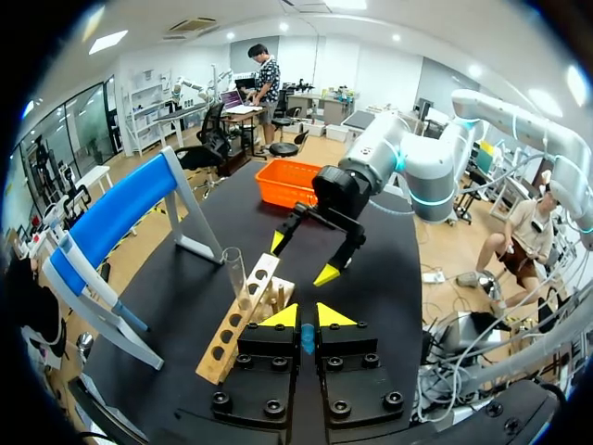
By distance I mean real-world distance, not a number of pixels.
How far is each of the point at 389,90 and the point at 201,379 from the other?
5402 millimetres

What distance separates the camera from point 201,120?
3.509 metres

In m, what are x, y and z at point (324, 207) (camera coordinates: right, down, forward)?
(0.030, -0.041, 0.317)

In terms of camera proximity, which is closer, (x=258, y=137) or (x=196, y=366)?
(x=196, y=366)

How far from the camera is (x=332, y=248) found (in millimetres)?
490

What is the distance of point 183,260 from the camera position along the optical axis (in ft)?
1.371

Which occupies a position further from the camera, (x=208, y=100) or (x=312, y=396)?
(x=208, y=100)

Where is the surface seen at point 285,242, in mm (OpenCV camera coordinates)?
(-35, 17, 333)

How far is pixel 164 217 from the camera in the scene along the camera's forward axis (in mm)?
1577

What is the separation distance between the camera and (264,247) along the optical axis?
473 mm

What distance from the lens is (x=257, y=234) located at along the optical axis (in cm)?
50.3

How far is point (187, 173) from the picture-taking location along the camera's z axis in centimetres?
219.4

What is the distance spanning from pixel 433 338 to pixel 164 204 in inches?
102.91

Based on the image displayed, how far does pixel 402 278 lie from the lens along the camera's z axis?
0.440 meters

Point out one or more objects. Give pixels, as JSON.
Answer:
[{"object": "wooden rack", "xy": [243, 320]}]

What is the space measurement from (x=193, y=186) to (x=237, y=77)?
180.07 inches

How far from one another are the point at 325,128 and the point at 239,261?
12.081 ft

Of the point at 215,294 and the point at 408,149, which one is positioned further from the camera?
the point at 215,294
